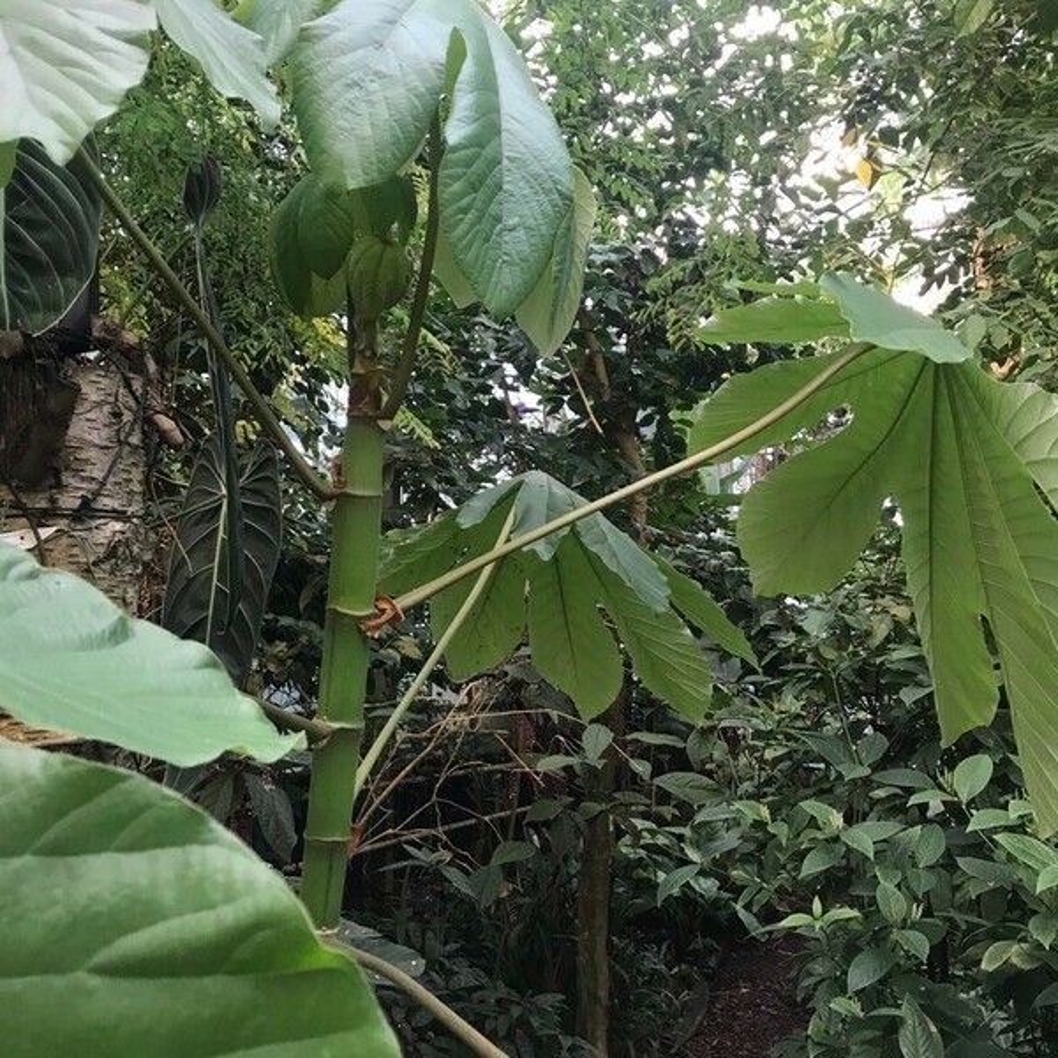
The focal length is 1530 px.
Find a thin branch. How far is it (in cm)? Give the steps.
Pixel: (628, 489)
Endpoints: (399, 605), (861, 351)
Span in pixels = sqrt((861 - 399)^2 + (605 - 351)^2) = 527 px
Real span ≈ 52.7 cm
Depth = focal length * real span / span in pixels = 1530 * 52.7 / 527 = 153.0 cm
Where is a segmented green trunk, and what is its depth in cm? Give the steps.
Pixel: (344, 672)
Endpoints: (320, 926), (365, 418)
Span in pixels = sqrt((365 - 320)^2 + (926 - 418)^2) = 510 px
Real span ≈ 49.8 cm
Depth = focal length * real span / span in pixels = 1530 * 49.8 / 510 = 149.4 cm
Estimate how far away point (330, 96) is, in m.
1.268
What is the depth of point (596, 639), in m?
2.068
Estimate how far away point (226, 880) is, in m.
0.893
